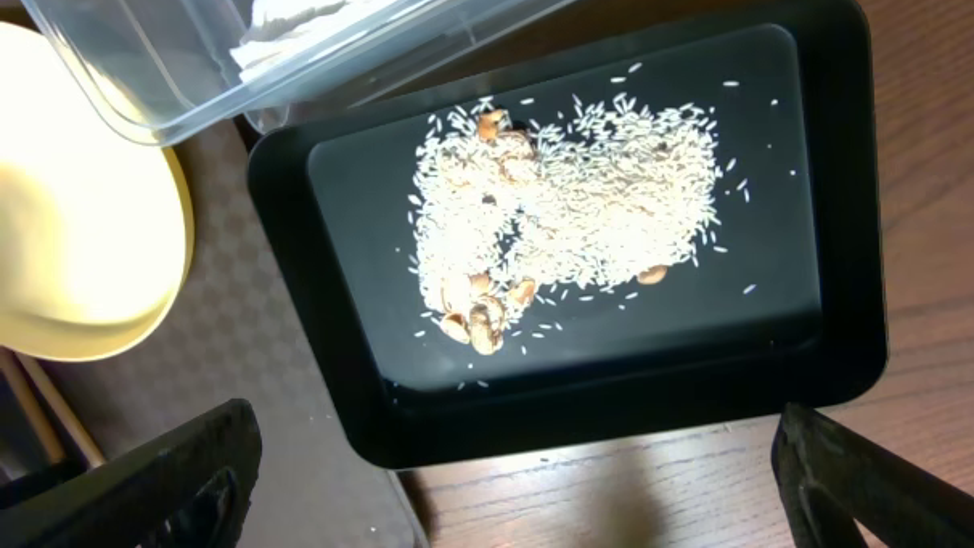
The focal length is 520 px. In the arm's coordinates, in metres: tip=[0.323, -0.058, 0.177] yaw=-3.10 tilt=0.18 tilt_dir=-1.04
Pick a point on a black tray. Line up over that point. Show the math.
Black tray: pixel (712, 354)
Spot straight below the gripper: (541, 229)
Gap right in the picture ≈ 0.095 m
Gap up in the picture ≈ -0.070 m
Picture right, in the arm's axes = (cos(yaw), sin(yaw)) = (cos(-3.10), sin(-3.10)) = (-0.999, -0.042)
Picture up, in the arm's axes = (-sin(yaw), cos(yaw)) = (0.042, -0.999)
Move = gap right × picture right + gap up × picture up = 0.095 × (-0.999, -0.042) + (-0.070) × (0.042, -0.999) = (-0.098, 0.066) m
Target = tip + move = (0.323, -0.058) + (-0.098, 0.066) = (0.225, 0.008) m
Length of the move = √((-0.098)² + 0.066²) = 0.118 m
Lined up before the move (within 0.02 m)? 0.118 ≥ 0.02, so no
